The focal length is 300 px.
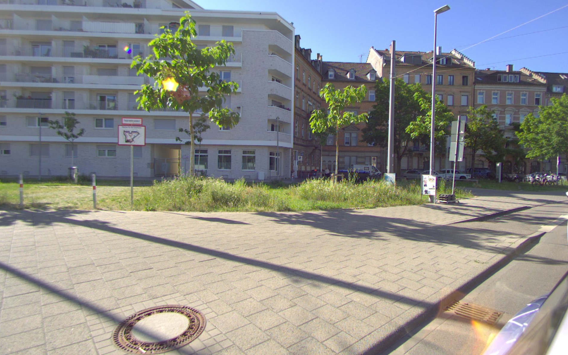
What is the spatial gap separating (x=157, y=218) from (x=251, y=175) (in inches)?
1081

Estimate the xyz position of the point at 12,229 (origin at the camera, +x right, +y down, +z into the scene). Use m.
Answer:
(-5.23, 0.97, 5.67)

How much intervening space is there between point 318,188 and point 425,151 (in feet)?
142

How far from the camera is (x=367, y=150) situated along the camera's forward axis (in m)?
50.0

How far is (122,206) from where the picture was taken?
8634 millimetres

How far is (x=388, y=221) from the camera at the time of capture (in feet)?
26.3

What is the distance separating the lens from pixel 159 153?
36.8 meters

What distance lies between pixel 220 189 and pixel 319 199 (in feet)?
12.5

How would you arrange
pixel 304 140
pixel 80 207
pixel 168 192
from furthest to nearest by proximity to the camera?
pixel 304 140
pixel 168 192
pixel 80 207

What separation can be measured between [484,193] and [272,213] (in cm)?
1765

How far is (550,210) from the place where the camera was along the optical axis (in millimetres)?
12491

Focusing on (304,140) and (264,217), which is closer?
(264,217)

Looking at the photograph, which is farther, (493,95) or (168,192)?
(493,95)

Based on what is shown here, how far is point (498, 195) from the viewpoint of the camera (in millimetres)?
17971

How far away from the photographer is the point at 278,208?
9301mm

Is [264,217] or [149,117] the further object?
[149,117]

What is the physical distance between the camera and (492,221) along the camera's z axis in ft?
32.1

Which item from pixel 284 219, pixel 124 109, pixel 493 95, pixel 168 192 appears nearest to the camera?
pixel 284 219

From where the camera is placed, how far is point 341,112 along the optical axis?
13.7 m

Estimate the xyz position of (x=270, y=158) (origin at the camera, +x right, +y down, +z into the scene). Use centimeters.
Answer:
(-178, -248, 3946)

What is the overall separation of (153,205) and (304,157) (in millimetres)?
33993

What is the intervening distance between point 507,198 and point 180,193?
1710 centimetres

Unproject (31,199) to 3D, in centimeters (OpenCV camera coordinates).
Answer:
(-874, 73, 1018)
